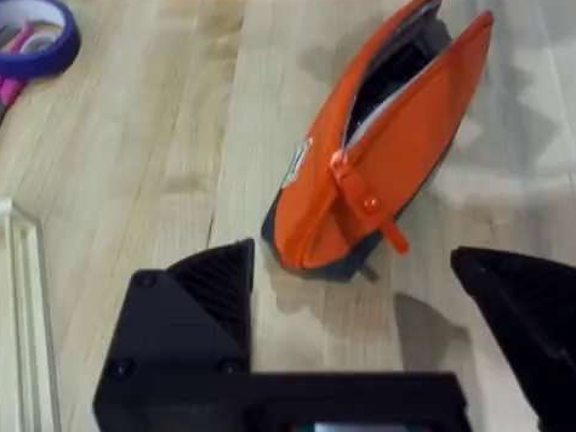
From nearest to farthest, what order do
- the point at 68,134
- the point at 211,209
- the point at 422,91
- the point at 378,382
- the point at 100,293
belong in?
the point at 378,382
the point at 422,91
the point at 100,293
the point at 211,209
the point at 68,134

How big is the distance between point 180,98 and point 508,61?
29.9 cm

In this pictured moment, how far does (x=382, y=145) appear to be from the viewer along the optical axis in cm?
27.3

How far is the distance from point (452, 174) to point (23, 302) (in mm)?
342

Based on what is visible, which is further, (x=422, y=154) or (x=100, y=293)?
(x=100, y=293)

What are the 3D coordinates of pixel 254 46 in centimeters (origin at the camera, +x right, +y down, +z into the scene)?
(-3.3, -16.4, 42.9)

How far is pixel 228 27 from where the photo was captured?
1.448 ft

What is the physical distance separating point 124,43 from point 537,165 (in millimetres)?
392

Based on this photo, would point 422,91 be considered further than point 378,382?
Yes

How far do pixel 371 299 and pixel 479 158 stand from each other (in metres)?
0.15

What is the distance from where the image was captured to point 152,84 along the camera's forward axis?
411mm

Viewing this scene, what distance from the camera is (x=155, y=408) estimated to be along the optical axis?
0.329ft

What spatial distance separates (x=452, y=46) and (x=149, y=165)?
245 mm

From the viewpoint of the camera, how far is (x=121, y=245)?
1.111 ft

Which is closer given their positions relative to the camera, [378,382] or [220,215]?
[378,382]

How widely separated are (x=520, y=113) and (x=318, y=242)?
22.9cm

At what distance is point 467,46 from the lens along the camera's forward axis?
0.30m

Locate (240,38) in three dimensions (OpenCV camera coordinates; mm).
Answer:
(-47, -175, 434)

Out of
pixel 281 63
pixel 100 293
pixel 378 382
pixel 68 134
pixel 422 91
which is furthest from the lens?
pixel 281 63

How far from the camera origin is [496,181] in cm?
36.0

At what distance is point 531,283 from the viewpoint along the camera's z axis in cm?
17.2

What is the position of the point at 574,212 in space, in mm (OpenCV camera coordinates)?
(212, -2, 348)

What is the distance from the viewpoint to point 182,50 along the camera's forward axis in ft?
1.41
